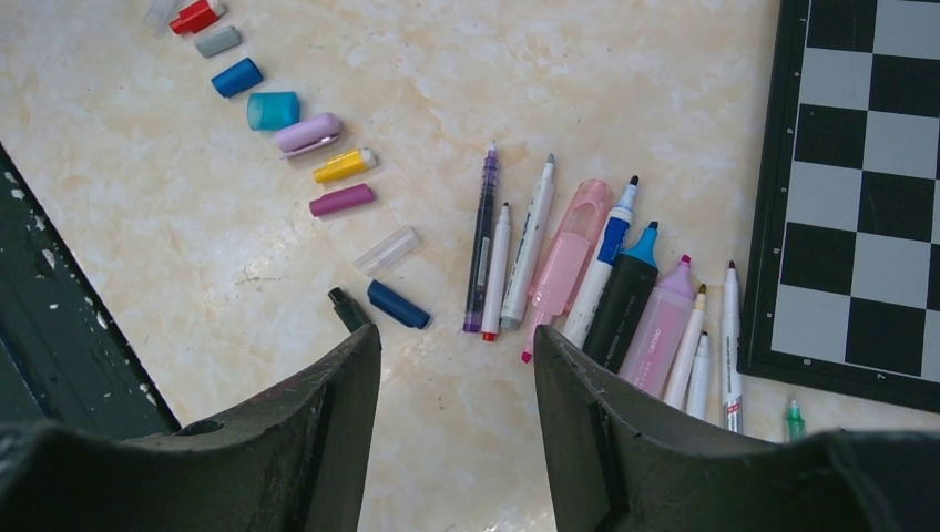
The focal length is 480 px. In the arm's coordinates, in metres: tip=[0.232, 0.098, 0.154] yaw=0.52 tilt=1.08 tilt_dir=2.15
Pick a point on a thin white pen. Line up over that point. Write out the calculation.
Thin white pen: at (540, 205)
Where the gripper would land: (488, 353)
Gap right in the image ≈ 0.033 m
Gap up in the image ≈ 0.088 m
Image right, in the arm's axes = (cos(yaw), sin(yaw)) = (cos(0.52), sin(0.52)) = (0.868, 0.497)
Image up, in the arm's axes = (-sin(yaw), cos(yaw)) = (-0.497, 0.868)
Move = gap right · image right + gap up · image up = 0.033 · (0.868, 0.497) + 0.088 · (-0.497, 0.868) = (-0.015, 0.093) m
Target = tip + move = (0.232, 0.098) + (-0.015, 0.093) = (0.217, 0.191) m
Length of the move = √((-0.015)² + 0.093²) = 0.094 m
Lined up before the move (within 0.02 m)? 0.094 ≥ 0.02, so no
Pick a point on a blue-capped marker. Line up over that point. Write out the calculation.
Blue-capped marker: at (612, 238)
Where the gripper would land: (488, 353)
Gap right in the image ≈ 0.074 m
Gap up in the image ≈ 0.065 m
Image right, in the arm's axes = (cos(yaw), sin(yaw)) = (cos(0.52), sin(0.52)) = (0.868, 0.497)
Image up, in the arm's axes = (-sin(yaw), cos(yaw)) = (-0.497, 0.868)
Move = gap right · image right + gap up · image up = 0.074 · (0.868, 0.497) + 0.065 · (-0.497, 0.868) = (0.032, 0.093) m
Target = tip + move = (0.232, 0.098) + (0.032, 0.093) = (0.264, 0.191) m
Length of the move = √(0.032² + 0.093²) = 0.098 m
Lined up before the move (within 0.02 m)? 0.098 ≥ 0.02, so no
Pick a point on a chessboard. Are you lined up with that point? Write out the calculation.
Chessboard: at (840, 331)
Where the gripper would land: (488, 353)
Gap right in the image ≈ 0.187 m
Gap up in the image ≈ 0.009 m
Image right, in the arm's axes = (cos(yaw), sin(yaw)) = (cos(0.52), sin(0.52)) = (0.868, 0.497)
Image up, in the arm's axes = (-sin(yaw), cos(yaw)) = (-0.497, 0.868)
Move = gap right · image right + gap up · image up = 0.187 · (0.868, 0.497) + 0.009 · (-0.497, 0.868) = (0.158, 0.101) m
Target = tip + move = (0.232, 0.098) + (0.158, 0.101) = (0.390, 0.199) m
Length of the move = √(0.158² + 0.101²) = 0.188 m
Lined up (within 0.02 m)? 0.188 ≥ 0.02, so no
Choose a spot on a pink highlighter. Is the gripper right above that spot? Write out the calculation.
Pink highlighter: at (553, 290)
Where the gripper would land: (488, 353)
Gap right in the image ≈ 0.040 m
Gap up in the image ≈ 0.035 m
Image right, in the arm's axes = (cos(yaw), sin(yaw)) = (cos(0.52), sin(0.52)) = (0.868, 0.497)
Image up, in the arm's axes = (-sin(yaw), cos(yaw)) = (-0.497, 0.868)
Move = gap right · image right + gap up · image up = 0.040 · (0.868, 0.497) + 0.035 · (-0.497, 0.868) = (0.017, 0.050) m
Target = tip + move = (0.232, 0.098) + (0.017, 0.050) = (0.249, 0.148) m
Length of the move = √(0.017² + 0.050²) = 0.053 m
Lined up (within 0.02 m)? 0.053 ≥ 0.02, so no
